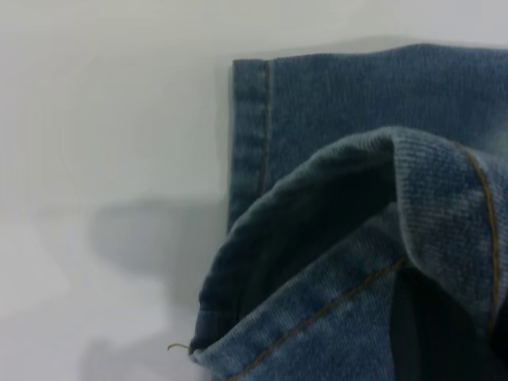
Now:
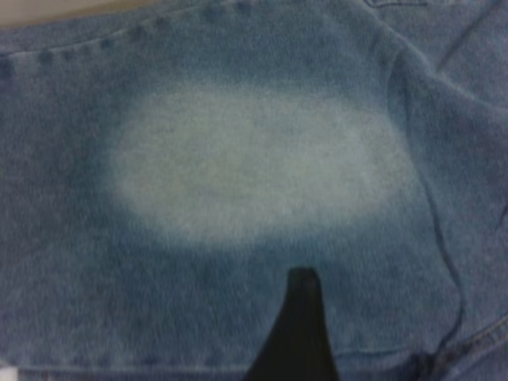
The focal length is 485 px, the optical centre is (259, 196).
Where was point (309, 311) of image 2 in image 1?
on the gripper
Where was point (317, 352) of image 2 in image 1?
on the gripper
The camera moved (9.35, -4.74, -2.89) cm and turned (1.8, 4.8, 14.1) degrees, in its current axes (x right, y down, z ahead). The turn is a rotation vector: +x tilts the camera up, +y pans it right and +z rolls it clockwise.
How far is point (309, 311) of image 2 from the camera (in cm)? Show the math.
In image 1: it moves with the camera, so can't triangulate
Depth ~ 10.2 cm
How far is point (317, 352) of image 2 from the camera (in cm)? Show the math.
In image 1: it moves with the camera, so can't triangulate
Depth ~ 8.9 cm
